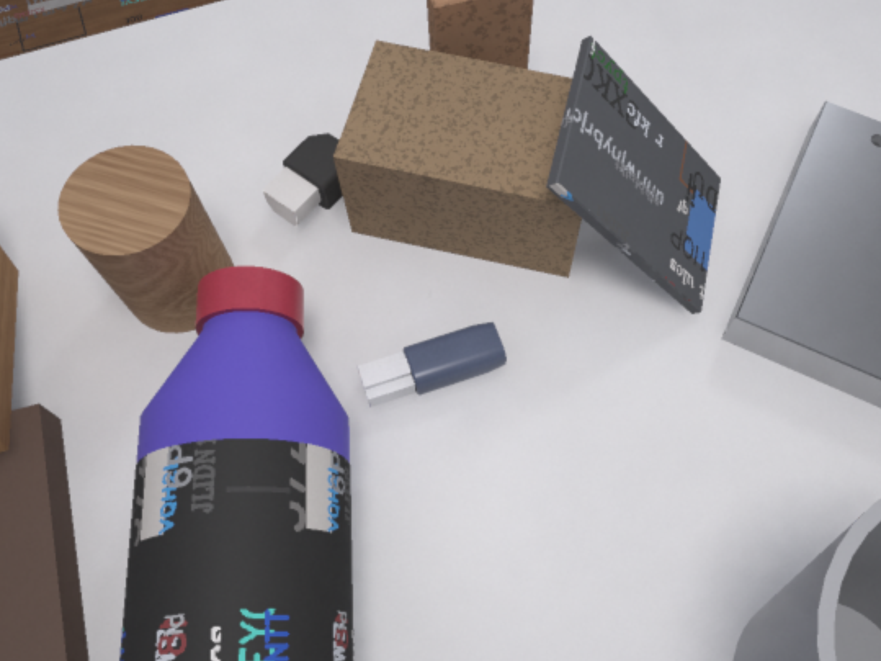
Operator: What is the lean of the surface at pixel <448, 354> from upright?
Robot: Roughly 89°
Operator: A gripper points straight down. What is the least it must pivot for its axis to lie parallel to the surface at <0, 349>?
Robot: Roughly 0°
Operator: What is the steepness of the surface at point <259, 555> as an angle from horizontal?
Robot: Roughly 20°
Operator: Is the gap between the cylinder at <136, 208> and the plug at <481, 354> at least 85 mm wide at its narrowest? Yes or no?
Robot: No
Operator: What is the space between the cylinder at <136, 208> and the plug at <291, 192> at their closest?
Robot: Roughly 21 mm
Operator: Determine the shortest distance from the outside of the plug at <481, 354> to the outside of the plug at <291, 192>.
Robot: Roughly 57 mm
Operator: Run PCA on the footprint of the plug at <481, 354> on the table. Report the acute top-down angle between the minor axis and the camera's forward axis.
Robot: Roughly 18°
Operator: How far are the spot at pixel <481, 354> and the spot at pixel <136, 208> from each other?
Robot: Roughly 106 mm
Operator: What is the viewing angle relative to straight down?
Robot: Roughly 25°
